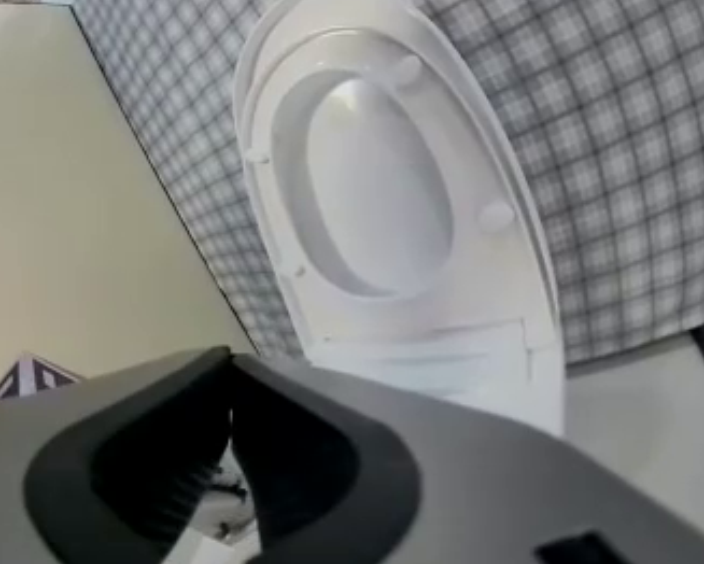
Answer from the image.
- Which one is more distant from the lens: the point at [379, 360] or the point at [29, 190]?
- the point at [29, 190]
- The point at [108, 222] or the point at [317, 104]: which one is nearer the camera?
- the point at [317, 104]
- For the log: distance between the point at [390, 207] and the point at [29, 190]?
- roughly 38.0 in
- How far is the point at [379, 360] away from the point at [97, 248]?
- roughly 34.2 in
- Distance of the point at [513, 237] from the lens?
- roughly 14.9 in
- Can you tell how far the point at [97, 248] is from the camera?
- roughly 31.1 in
